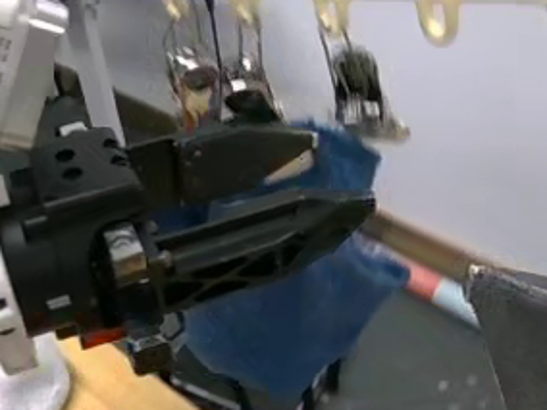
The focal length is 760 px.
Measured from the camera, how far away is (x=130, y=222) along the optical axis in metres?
0.219

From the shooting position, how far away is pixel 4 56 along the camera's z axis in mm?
186

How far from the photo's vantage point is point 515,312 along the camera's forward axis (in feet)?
0.339

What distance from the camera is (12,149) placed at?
20.9 centimetres

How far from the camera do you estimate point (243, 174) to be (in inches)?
10.62

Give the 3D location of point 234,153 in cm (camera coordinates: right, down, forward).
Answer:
(-1.5, -1.8, 26.4)

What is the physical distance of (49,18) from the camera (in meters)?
0.189

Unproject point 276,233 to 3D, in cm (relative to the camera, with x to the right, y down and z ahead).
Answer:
(0.0, 0.9, 24.1)

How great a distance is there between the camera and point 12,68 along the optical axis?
18.9 cm

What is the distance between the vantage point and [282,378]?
0.352 metres

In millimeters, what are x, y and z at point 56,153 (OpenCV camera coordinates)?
(-67, -16, 224)

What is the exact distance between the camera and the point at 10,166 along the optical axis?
220 mm
